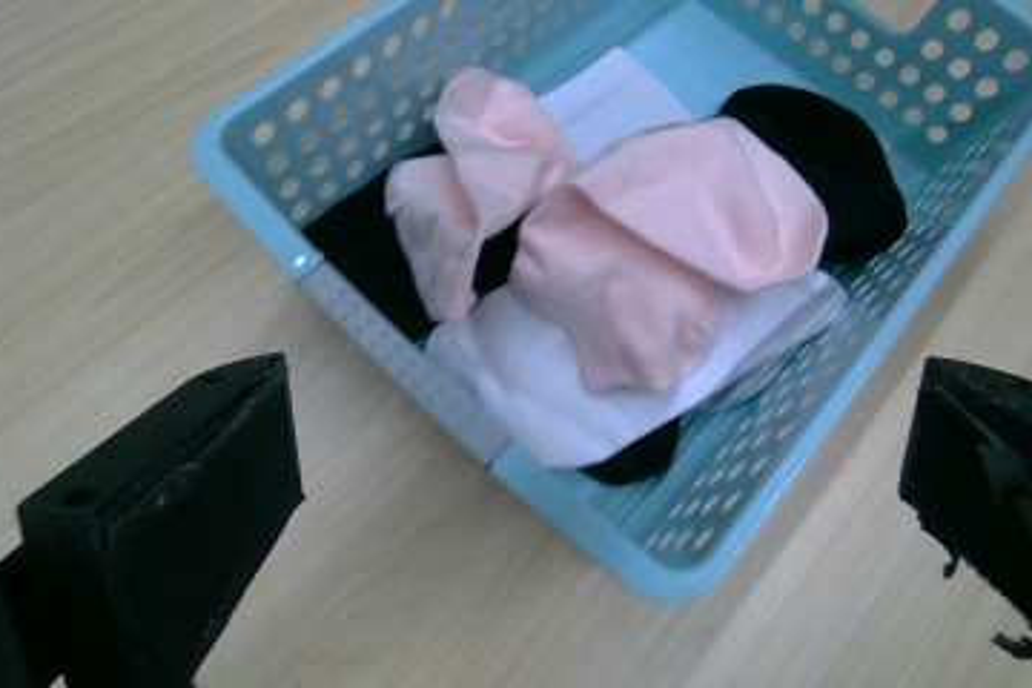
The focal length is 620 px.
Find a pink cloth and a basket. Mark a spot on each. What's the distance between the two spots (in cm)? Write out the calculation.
Pink cloth: at (683, 222), depth ≈ 23.2 cm
Basket: at (961, 81), depth ≈ 29.2 cm
Difference across the image ≈ 16.6 cm
Depth difference = 29.2 - 23.2 = 6.0 cm
Straight-line distance = √(difference across the image² + depth difference²) = √(16.6² + 6.0²) = 17.7 cm
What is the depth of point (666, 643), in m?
0.240
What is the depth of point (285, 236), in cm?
19.0
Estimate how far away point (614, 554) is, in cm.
16.8
